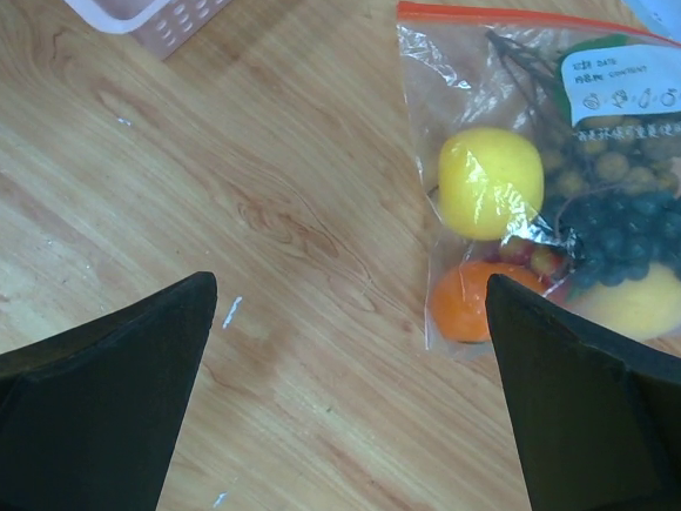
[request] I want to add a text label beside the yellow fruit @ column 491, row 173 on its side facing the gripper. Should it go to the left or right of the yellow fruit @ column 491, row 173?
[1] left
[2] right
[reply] 1
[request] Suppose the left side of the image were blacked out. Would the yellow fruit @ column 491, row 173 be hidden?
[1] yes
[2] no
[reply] 2
